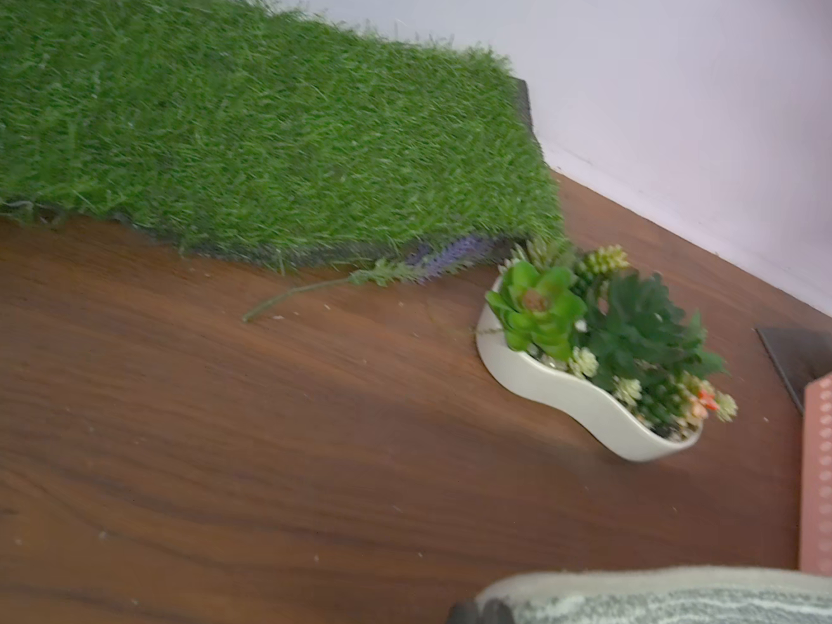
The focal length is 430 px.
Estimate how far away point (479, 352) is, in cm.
28.8
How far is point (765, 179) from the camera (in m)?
0.452
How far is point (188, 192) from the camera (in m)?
0.231
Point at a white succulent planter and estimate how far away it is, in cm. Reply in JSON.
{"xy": [529, 378], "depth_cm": 26.6}
